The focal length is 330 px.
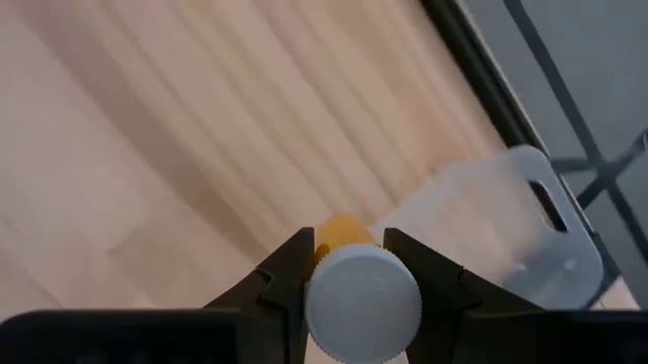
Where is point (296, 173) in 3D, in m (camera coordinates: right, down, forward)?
(-0.024, -0.009, 0.283)

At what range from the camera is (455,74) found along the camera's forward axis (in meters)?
0.32

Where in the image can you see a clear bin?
(506, 238)

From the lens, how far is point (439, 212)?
1.046ft

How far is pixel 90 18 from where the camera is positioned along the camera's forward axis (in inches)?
9.50

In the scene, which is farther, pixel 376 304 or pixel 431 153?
pixel 431 153

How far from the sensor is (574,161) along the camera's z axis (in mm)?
362

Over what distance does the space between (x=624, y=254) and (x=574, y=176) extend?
12.5cm

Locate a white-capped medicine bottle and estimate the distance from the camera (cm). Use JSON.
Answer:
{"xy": [361, 301], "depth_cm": 7.3}

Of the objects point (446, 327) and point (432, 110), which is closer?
point (446, 327)

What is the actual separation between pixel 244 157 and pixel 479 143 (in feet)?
0.75

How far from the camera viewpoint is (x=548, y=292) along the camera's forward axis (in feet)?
0.89

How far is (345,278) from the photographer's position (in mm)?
73

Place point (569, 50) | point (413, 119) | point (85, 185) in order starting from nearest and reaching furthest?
1. point (85, 185)
2. point (413, 119)
3. point (569, 50)

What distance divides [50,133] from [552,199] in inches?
15.55

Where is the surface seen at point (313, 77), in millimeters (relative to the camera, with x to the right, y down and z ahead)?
(-9, -93, 284)

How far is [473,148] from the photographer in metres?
0.33

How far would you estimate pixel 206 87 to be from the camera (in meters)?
0.26

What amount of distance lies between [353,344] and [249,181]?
0.22 meters
